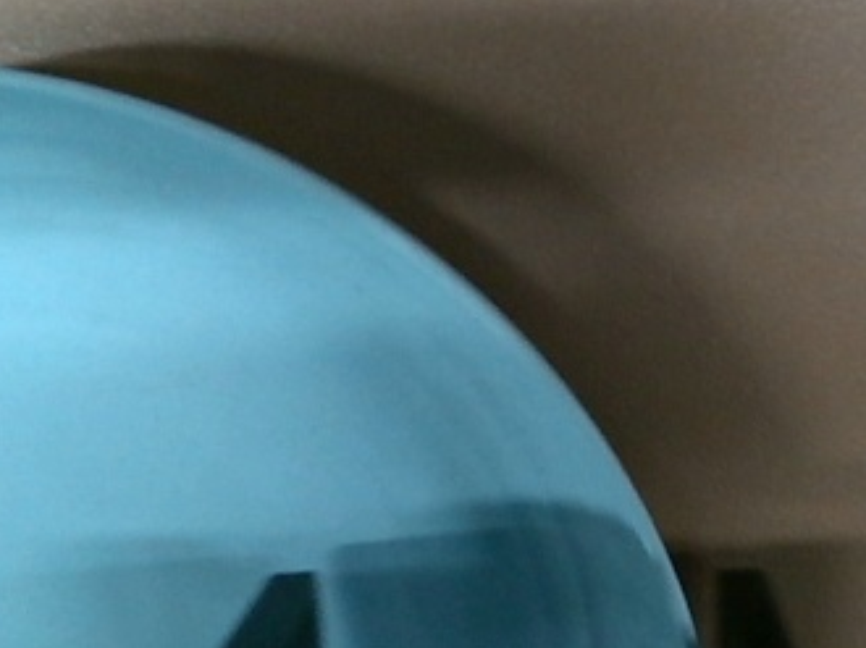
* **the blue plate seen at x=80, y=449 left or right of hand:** Left
